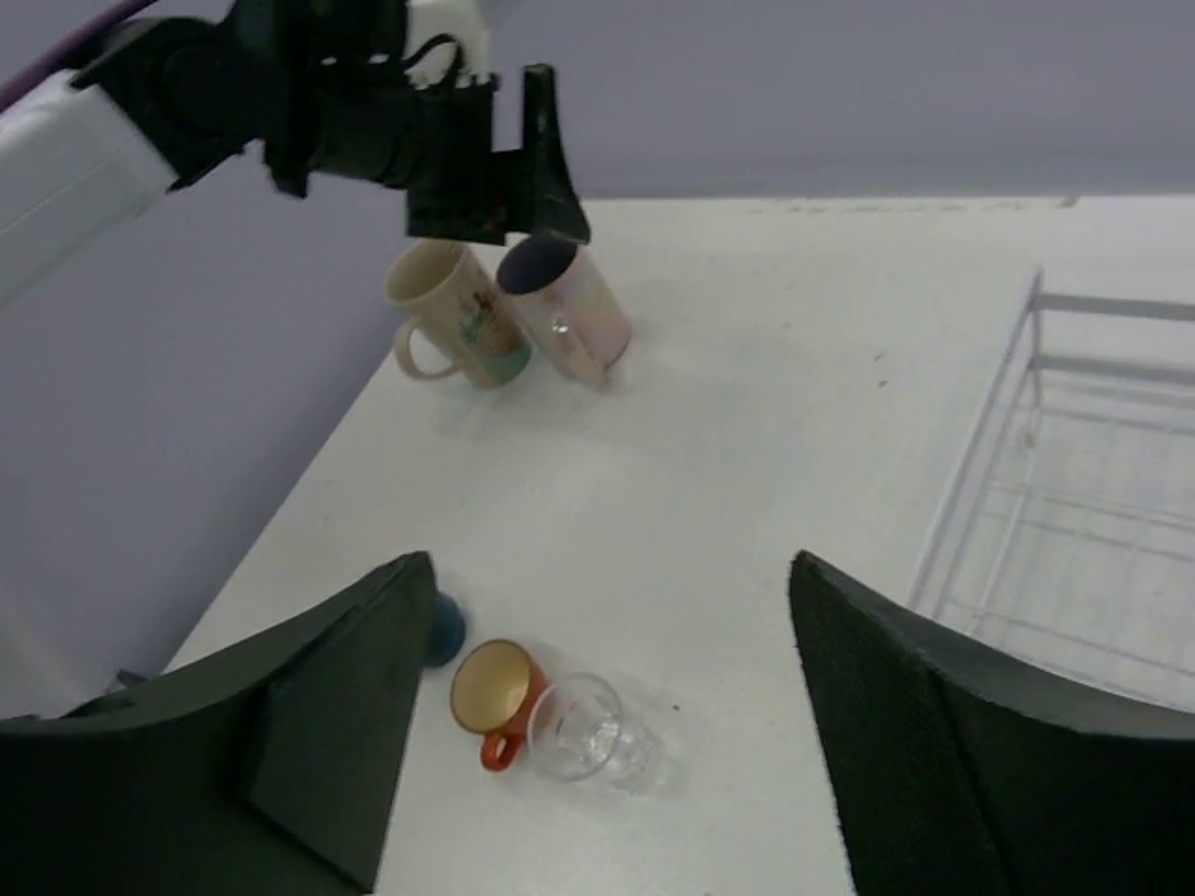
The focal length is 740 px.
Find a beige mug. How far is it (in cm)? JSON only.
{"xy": [441, 288], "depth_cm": 63.9}
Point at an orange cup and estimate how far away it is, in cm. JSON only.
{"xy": [499, 682], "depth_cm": 49.6}
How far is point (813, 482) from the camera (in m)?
0.540
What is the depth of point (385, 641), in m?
0.116
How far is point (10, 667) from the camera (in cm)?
65.5
